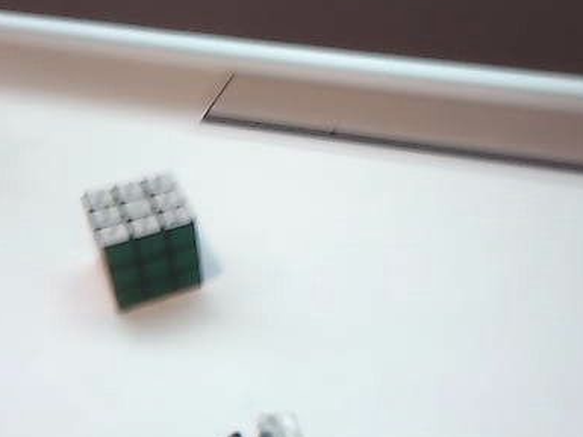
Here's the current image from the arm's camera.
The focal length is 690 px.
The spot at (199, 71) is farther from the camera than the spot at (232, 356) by 27.5 cm.
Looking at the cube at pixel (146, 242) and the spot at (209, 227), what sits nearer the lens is the cube at pixel (146, 242).
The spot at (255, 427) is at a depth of 37.9 cm.
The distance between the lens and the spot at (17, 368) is 41.4 cm.
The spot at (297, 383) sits 40.1 cm from the camera.
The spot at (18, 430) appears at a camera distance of 38.2 cm.
